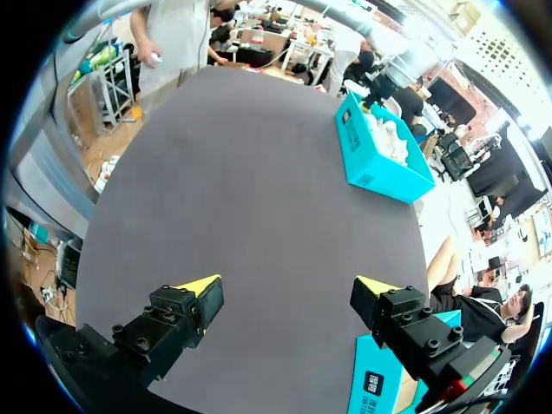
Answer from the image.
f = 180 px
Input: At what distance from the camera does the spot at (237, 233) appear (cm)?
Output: 35.0 centimeters.
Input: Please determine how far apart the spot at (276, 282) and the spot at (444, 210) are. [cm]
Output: 185.9 centimeters.
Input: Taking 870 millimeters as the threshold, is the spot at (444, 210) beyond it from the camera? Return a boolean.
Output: True
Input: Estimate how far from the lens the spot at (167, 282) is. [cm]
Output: 27.0 centimeters.
